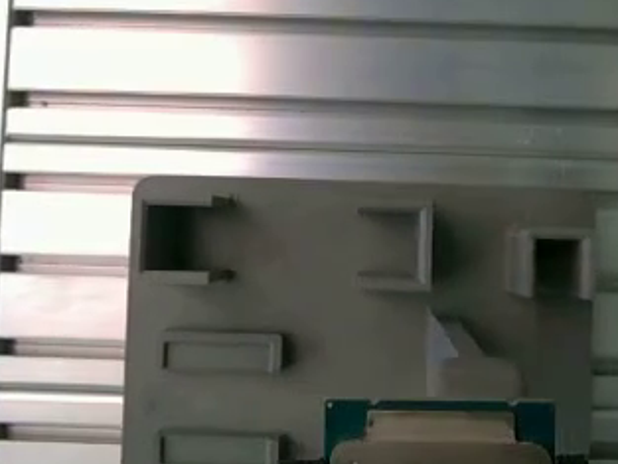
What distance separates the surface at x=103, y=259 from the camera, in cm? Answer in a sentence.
The surface at x=103, y=259 has a depth from the camera of 39.2 centimeters.
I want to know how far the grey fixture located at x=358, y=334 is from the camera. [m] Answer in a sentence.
Measured from the camera, the grey fixture located at x=358, y=334 is 0.371 meters away.
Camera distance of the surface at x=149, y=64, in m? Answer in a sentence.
The estimated depth of the surface at x=149, y=64 from the camera is 0.387 meters.
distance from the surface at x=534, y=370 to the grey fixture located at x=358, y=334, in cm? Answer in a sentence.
The estimated distance from the grey fixture located at x=358, y=334 to the surface at x=534, y=370 is 8.4 centimeters.
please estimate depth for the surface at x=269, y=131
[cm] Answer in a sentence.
Measured from the camera, the surface at x=269, y=131 is 38.2 centimeters away.
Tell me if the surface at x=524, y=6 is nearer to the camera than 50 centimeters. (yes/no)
Yes.
